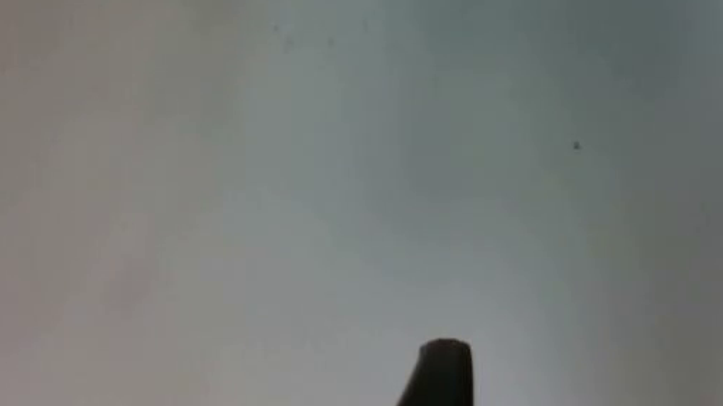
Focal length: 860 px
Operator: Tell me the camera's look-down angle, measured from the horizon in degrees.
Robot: 79
